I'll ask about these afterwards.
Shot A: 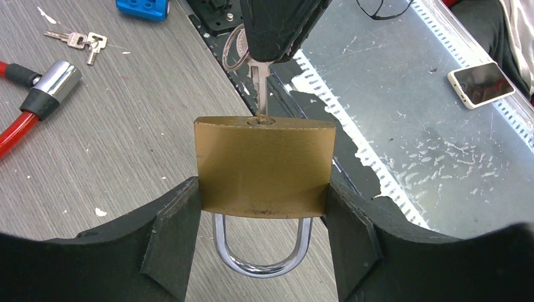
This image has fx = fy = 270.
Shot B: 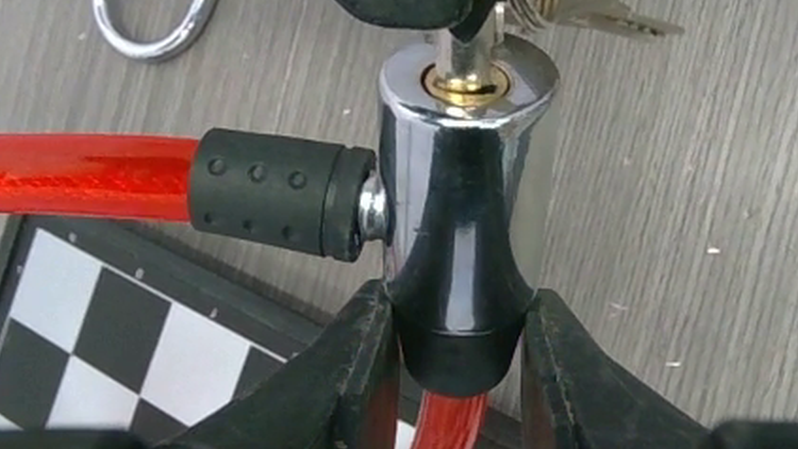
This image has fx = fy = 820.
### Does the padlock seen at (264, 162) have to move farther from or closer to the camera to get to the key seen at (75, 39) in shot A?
farther

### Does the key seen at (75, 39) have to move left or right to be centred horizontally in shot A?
right

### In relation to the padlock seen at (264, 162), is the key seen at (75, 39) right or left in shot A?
left

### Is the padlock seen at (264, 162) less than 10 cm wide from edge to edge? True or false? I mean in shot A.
true

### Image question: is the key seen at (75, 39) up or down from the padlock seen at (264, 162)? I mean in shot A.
up

